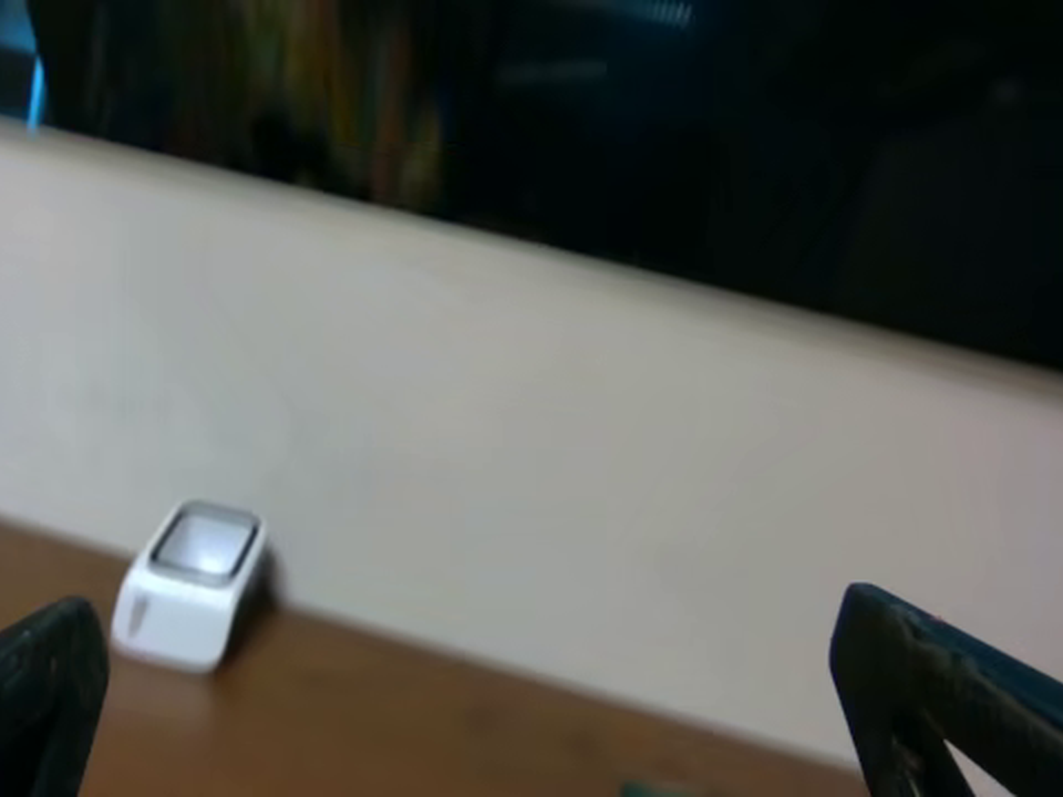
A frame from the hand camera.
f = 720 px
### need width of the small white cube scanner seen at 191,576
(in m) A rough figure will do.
around 0.09 metres

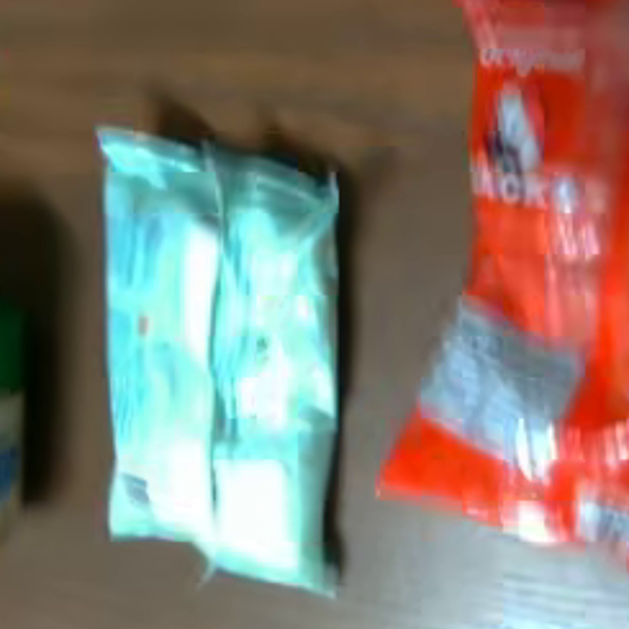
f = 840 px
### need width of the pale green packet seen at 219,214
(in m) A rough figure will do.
around 0.07 metres

